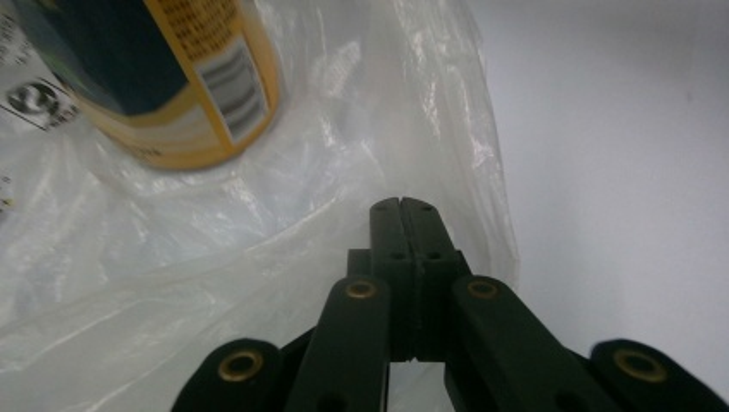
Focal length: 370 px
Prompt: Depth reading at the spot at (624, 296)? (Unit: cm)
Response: 11.9

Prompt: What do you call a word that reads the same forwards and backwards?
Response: A palindrome

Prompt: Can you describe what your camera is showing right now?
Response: My closed black gripper is over a crumpled, see-through plastic bag on a white surface, with a yellow and dark cylindrical container at the upper left.

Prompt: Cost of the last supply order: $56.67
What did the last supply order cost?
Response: The last supply order cost $56.67.

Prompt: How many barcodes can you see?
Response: Just one

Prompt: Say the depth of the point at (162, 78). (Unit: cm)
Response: 9.0

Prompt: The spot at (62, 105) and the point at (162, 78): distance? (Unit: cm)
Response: 6.0

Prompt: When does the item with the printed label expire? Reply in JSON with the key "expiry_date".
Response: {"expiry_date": "can't tell from the photo"}

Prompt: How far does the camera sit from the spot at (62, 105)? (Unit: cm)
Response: 12.2

